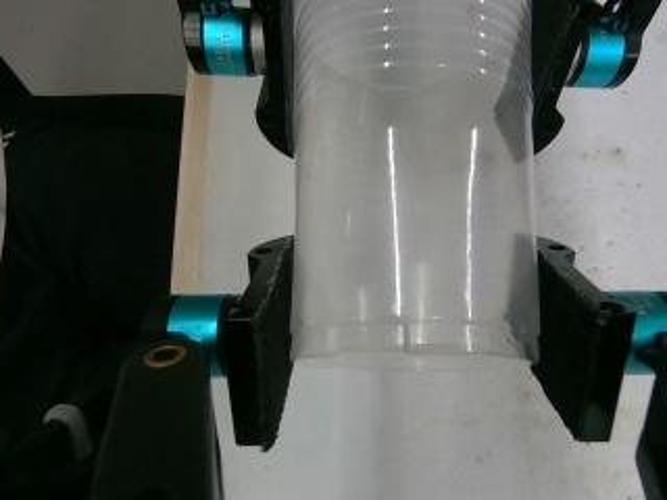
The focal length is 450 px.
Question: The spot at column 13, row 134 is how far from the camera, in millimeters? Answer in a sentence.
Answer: Looking through the camera, the spot at column 13, row 134 is about 394 millimeters away.

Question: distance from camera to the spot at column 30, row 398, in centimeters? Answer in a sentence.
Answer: The z-distance from the camera to the spot at column 30, row 398 is 31.7 centimeters.

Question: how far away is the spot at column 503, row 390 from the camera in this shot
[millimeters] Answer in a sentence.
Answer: Along the camera's viewing axis, the spot at column 503, row 390 is 193 millimeters out.

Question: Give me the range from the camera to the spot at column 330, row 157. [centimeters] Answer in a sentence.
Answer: The estimated depth of the spot at column 330, row 157 from the camera is 8.6 centimeters.

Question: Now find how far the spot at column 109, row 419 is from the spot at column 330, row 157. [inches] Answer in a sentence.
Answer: From the spot at column 330, row 157 to the spot at column 109, row 419 it is 2.2 inches.

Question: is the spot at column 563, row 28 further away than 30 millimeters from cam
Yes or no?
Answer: yes

